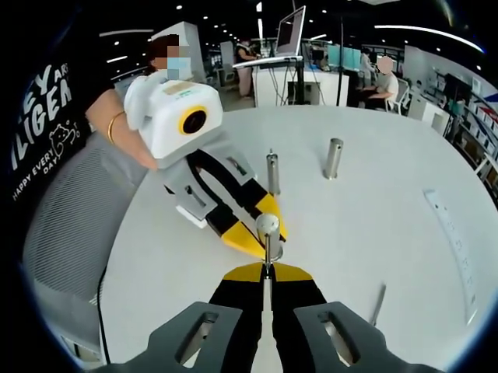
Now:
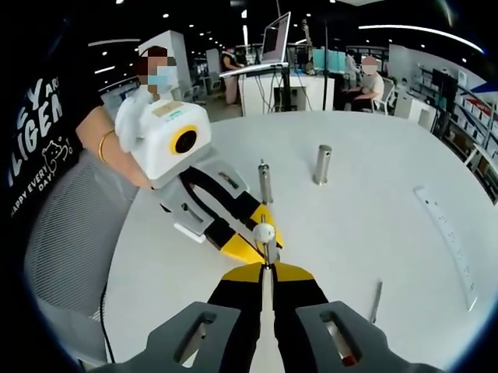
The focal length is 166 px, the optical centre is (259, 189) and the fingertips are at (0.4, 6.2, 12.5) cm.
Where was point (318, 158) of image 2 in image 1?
[329, 151]
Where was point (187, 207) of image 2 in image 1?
[191, 190]
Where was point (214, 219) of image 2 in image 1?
[217, 204]
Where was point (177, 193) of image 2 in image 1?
[183, 175]
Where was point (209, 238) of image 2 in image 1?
[210, 224]
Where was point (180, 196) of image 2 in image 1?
[185, 179]
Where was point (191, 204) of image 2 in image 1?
[195, 187]
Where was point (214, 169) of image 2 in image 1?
[222, 154]
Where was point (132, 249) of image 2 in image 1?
[135, 236]
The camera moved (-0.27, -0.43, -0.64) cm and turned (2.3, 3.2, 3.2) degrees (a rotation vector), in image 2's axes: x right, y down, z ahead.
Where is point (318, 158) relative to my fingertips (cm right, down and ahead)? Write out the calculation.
Match in image 1: (329, 151)
Lens distortion: small
Corrected for the turn = (329, 151) rotated by (-2.3, -3.2, -3.2) degrees = (316, 155)
Shift in y = 155 - 158 = -3 px, too small to triangulate
Estimated depth ≈ 23.5 cm
Right of the camera ≈ 8.9 cm
Down from the camera ≈ -4.8 cm
From the fingertips = (right, down, depth) - fingertips = (8.9, -4.8, 23.5) - (0.4, 6.2, 12.5) = (8.5, -11.0, 11.0) cm
Would closing now pinch that exact spot? no
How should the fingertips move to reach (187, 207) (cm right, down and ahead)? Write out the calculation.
Match in image 1: (191, 190)
Lens distortion: small
Corrected for the turn = (191, 190) rotated by (-2.3, -3.2, -3.2) degrees = (180, 201)
Shift in x = 180 - 187 = -7 px, too small to triangulate
Estimated depth ≈ 14.0 cm
Right of the camera ≈ -6.6 cm
Down from the camera ≈ 1.6 cm
From the fingertips = (right, down, depth) - fingertips = (-6.6, 1.6, 14.0) - (0.4, 6.2, 12.5) = (-7.0, -4.6, 1.5) cm
Would closing now pinch that exact spot? no
